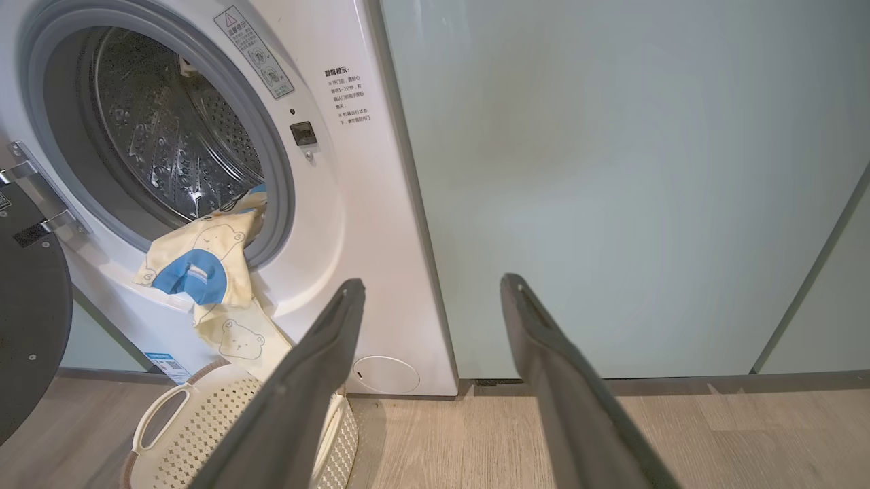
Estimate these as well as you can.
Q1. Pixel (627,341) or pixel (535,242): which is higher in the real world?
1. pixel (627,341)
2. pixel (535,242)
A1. 2. pixel (535,242)

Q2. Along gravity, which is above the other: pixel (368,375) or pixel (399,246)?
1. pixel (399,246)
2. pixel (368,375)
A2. 1. pixel (399,246)

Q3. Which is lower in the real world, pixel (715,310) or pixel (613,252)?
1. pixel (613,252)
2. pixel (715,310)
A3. 2. pixel (715,310)

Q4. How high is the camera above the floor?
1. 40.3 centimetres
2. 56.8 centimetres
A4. 2. 56.8 centimetres

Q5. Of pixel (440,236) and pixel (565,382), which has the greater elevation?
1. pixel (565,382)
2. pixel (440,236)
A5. 1. pixel (565,382)

